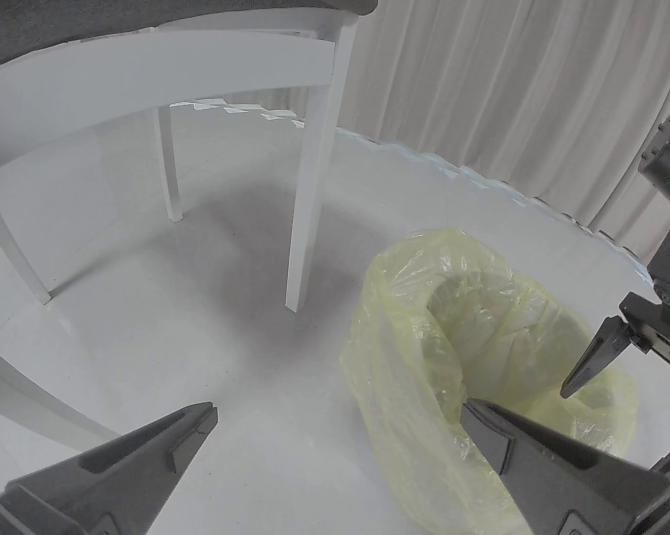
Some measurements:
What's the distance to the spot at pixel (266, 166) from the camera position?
Along the camera's viewing axis, the spot at pixel (266, 166) is 32.6 inches out.
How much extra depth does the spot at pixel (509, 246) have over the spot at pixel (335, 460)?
In this image, the spot at pixel (509, 246) is behind the spot at pixel (335, 460) by roughly 19.1 inches.
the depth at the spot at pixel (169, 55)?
In this image, the depth of the spot at pixel (169, 55) is roughly 3.6 inches.
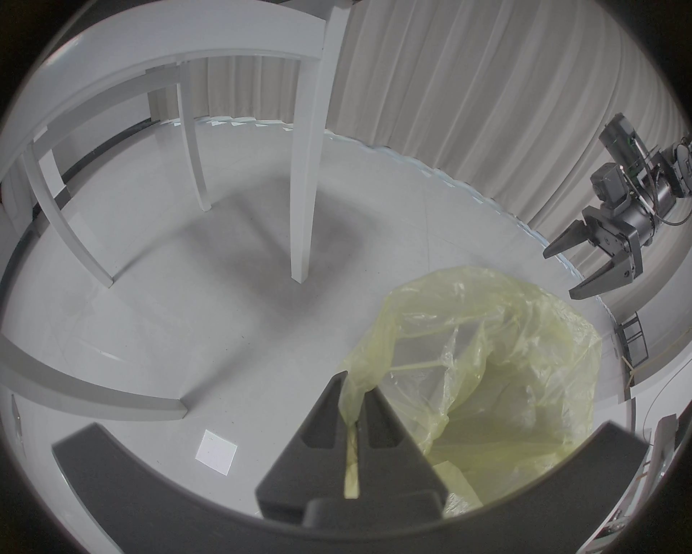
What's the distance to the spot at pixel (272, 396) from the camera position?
Along the camera's viewing axis, the spot at pixel (272, 396) is 10.0 inches out.
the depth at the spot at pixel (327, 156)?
In this image, the depth of the spot at pixel (327, 156) is roughly 30.9 inches.
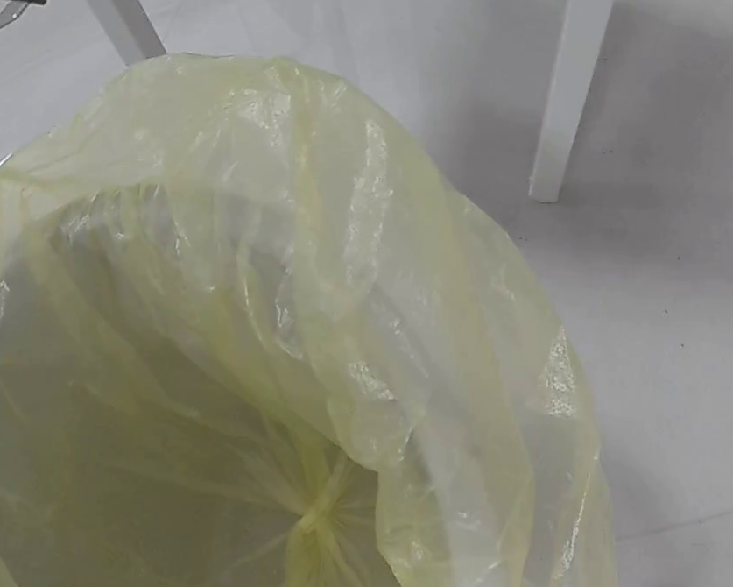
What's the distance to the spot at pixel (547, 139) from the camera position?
Along the camera's viewing axis, the spot at pixel (547, 139) is 12.8 inches out.
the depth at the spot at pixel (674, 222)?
In this image, the depth of the spot at pixel (674, 222) is roughly 13.9 inches.
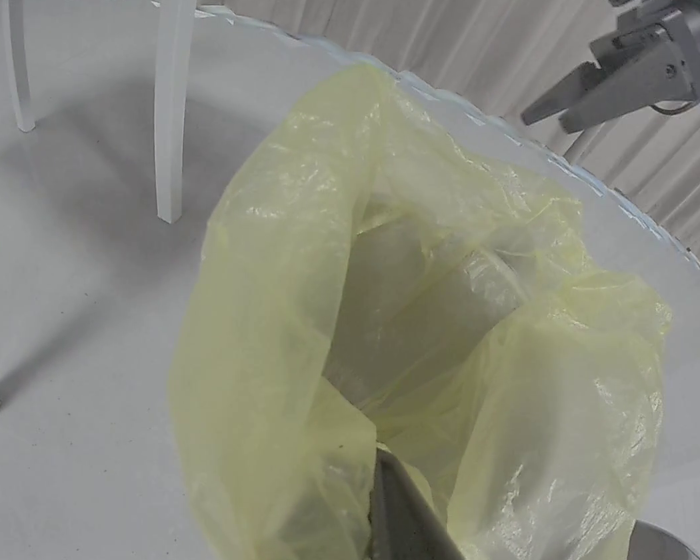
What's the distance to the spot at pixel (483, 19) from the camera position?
Along the camera's viewing axis, the spot at pixel (483, 19) is 38.7 inches out.
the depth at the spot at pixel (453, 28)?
In this image, the depth of the spot at pixel (453, 28) is roughly 40.3 inches.
